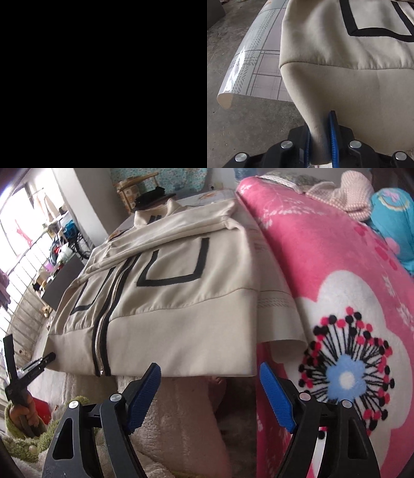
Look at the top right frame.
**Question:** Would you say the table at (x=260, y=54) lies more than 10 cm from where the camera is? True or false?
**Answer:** true

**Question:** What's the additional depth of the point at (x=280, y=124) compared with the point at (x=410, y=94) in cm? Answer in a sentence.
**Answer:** Depth difference is 48.3 cm.

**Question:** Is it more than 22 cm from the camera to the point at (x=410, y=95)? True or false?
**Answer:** false

